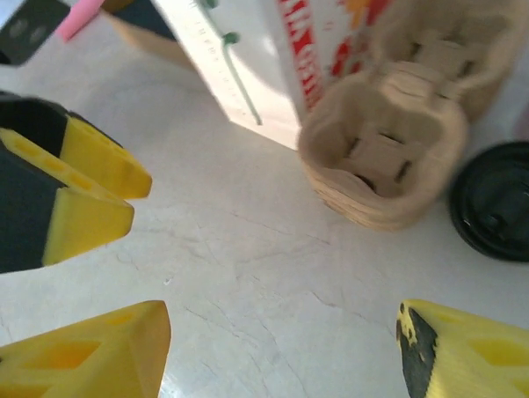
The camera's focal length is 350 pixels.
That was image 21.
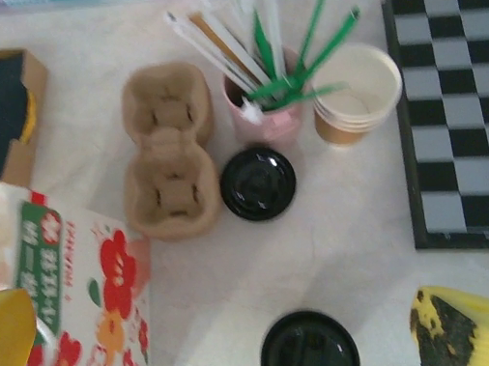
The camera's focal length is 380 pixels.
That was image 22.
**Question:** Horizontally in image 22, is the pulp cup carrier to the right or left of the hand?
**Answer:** left

